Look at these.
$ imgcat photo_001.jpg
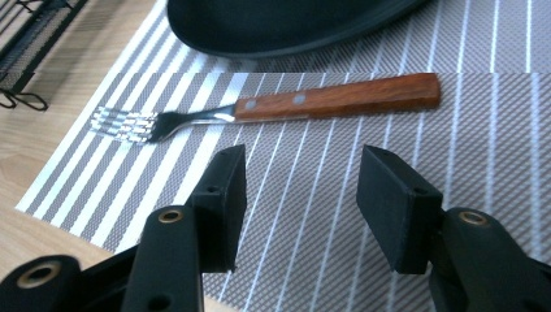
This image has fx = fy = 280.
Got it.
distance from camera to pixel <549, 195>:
3.9 inches
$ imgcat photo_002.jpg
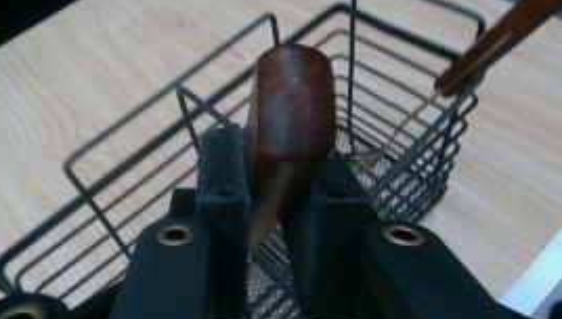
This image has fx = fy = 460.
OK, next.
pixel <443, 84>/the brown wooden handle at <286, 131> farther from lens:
pixel <443, 84>
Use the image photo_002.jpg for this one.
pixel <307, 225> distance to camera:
3.3 inches
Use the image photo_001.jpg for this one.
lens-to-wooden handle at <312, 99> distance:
5.8 inches
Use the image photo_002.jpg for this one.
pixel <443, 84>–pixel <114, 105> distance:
11.3 inches
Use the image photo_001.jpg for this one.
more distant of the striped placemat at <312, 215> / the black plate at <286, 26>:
the black plate
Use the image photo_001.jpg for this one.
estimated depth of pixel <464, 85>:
5.1 inches
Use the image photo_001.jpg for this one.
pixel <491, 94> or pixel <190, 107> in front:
pixel <491, 94>
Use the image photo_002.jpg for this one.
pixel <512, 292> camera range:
10.8 inches
